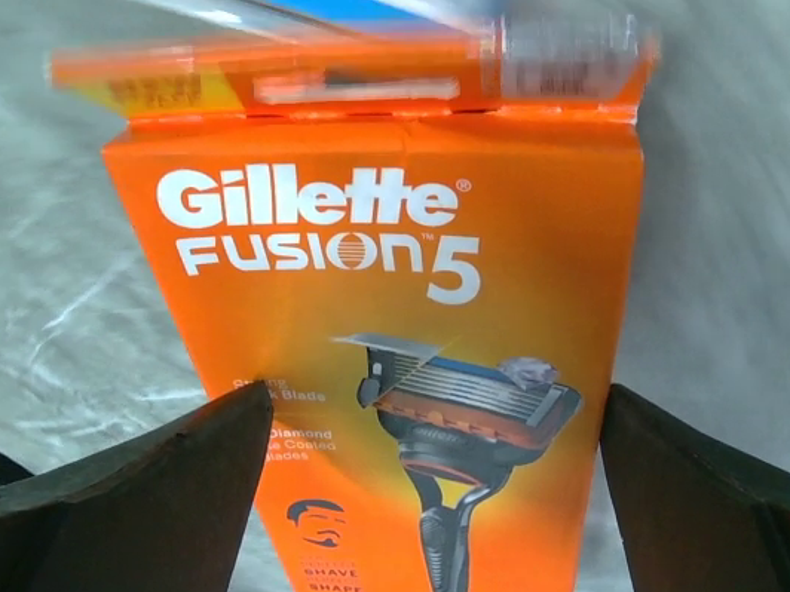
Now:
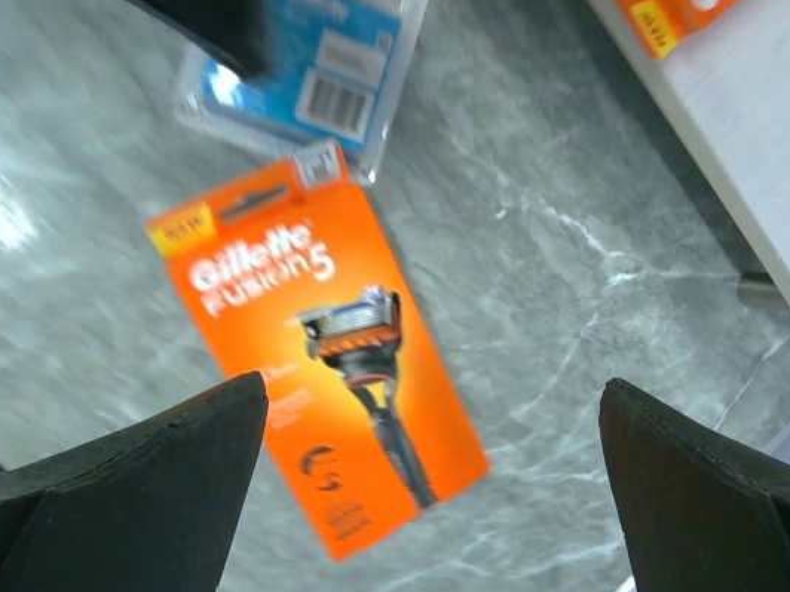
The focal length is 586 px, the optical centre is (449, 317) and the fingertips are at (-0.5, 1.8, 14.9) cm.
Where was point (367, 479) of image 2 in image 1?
[378, 557]
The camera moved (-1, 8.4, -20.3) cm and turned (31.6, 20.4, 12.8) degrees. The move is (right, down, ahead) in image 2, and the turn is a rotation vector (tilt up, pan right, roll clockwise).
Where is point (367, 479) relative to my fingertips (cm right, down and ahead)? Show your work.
In image 1: (378, 557)
Lens distortion: small
Without the rotation = (378, 557) rotated by (-31.6, -20.4, -12.8) degrees = (177, 1270)
Disparity in y = 1270 - 479 = 791 px
Pixels from centre = 1270 - 317 = 953 px
Depth = (focal length * move down - pixels from centre * move ahead) / disparity = (586 * 8.4 - 953 * (-20.3)) / 791 = (4922.4 - (-19345.9)) / 791 = 24268.3 / 791 = 30.7 cm
Right of the camera = (x - centre x) * depth / focal length = (367 - 449) * 30.7 / 586 = -4.3 cm
Down from the camera = (y - centre y) * depth / focal length = (479 - 317) * 30.7 / 586 = 8.5 cm
Offset = (right, down, depth) - fingertips = (-4.3, 8.5, 30.7) - (-0.5, 1.8, 14.9) = (-3.8, 6.7, 15.8) cm
Is that point where the fingertips would close? no
